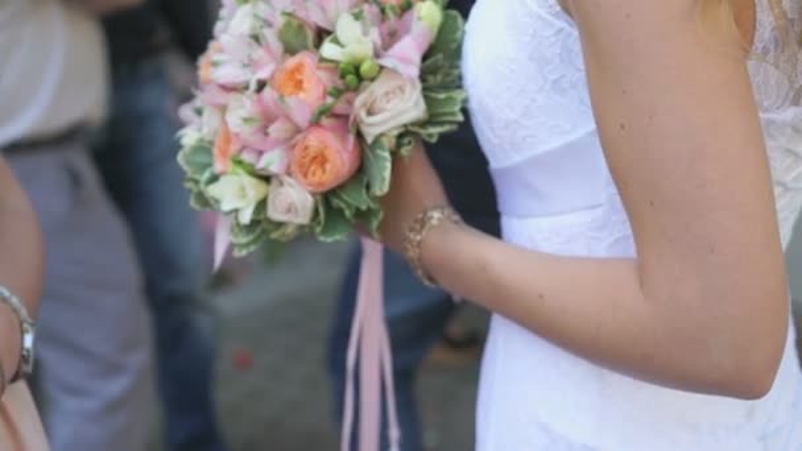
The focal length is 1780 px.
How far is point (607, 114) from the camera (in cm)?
130.3
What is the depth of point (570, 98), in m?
1.404
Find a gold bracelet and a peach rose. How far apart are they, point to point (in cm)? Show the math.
Gold bracelet: at (421, 234), depth ≈ 151.6 cm
Peach rose: at (325, 157), depth ≈ 147.8 cm
Difference in the image plane ≈ 10.3 cm
Depth difference = 151.6 − 147.8 = 3.8 cm
Distance = √(difference in the image plane² + depth difference²) = √(10.3² + 3.8²) = 11.0 cm
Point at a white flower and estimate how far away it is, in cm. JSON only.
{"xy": [389, 104], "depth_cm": 147.4}
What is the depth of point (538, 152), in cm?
144.3
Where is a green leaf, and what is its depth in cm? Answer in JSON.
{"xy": [377, 168], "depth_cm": 148.5}
